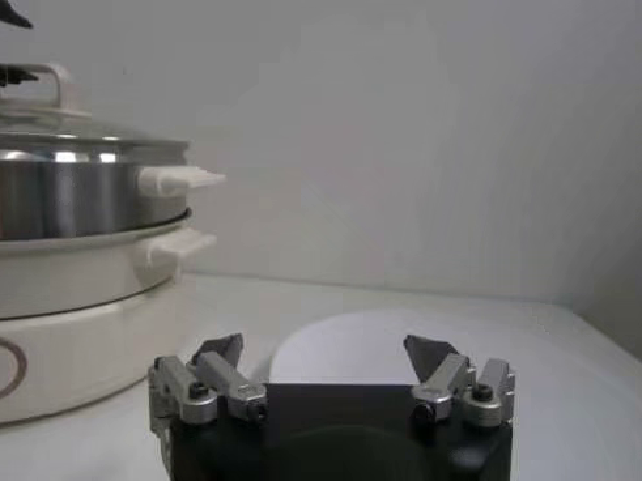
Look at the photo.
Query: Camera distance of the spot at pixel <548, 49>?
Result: That's 61.5 cm.
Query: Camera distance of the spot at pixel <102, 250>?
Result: That's 32.4 cm.
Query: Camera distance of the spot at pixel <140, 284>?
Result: That's 36.2 cm.
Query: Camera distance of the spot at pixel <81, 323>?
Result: That's 32.2 cm.
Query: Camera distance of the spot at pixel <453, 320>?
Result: That's 55.4 cm.
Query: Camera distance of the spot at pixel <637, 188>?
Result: That's 64.8 cm.
